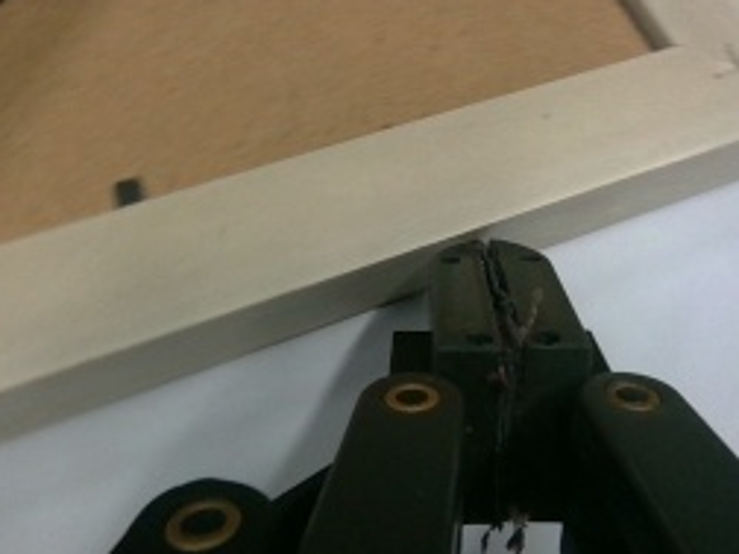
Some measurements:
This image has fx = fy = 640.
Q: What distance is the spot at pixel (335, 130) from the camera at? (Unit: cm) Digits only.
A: 15.8
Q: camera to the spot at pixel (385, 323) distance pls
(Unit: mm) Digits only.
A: 130
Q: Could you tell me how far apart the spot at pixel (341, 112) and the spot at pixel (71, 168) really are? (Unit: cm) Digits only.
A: 6.5
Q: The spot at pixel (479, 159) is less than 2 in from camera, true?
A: No
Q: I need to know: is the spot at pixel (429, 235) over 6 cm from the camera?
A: Yes
